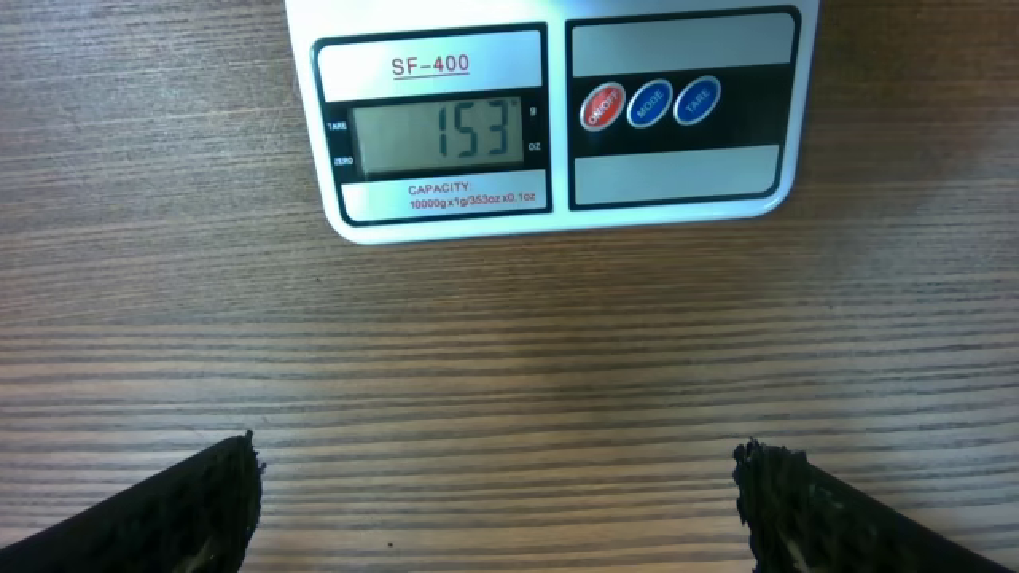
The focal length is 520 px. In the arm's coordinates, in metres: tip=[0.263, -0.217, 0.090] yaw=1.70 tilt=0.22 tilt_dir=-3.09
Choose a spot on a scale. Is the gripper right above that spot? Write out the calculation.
Scale: pixel (518, 116)
Going straight down, the gripper lands at: (504, 313)
Gap right in the picture ~ 0.003 m
Gap up in the picture ~ 0.068 m
Picture right, in the arm's axes = (cos(yaw), sin(yaw)) = (cos(1.70), sin(1.70)) = (-0.129, 0.992)
Picture up, in the arm's axes = (-sin(yaw), cos(yaw)) = (-0.992, -0.129)
Move = gap right * picture right + gap up * picture up = 0.003 * (-0.129, 0.992) + 0.068 * (-0.992, -0.129) = (-0.068, -0.006) m
New position = tip + move = (0.263, -0.217) + (-0.068, -0.006) = (0.195, -0.223) m
Length of the move = sqrt((-0.068)**2 + (-0.006)**2) = 0.068 m
Lined up (within 0.02 m)? 0.068 >= 0.02, so no
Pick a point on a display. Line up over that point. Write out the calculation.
Display: pixel (462, 134)
Going straight down, the gripper lands at: (504, 313)
Gap right in the picture ~ -0.014 m
Gap up in the picture ~ 0.062 m
Picture right, in the arm's axes = (cos(yaw), sin(yaw)) = (cos(1.70), sin(1.70)) = (-0.129, 0.992)
Picture up, in the arm's axes = (-sin(yaw), cos(yaw)) = (-0.992, -0.129)
Move = gap right * picture right + gap up * picture up = -0.014 * (-0.129, 0.992) + 0.062 * (-0.992, -0.129) = (-0.060, -0.022) m
New position = tip + move = (0.263, -0.217) + (-0.060, -0.022) = (0.203, -0.239) m
Length of the move = sqrt((-0.060)**2 + (-0.022)**2) = 0.064 m
Lined up before moving (within 0.02 m)? 0.064 >= 0.02, so no
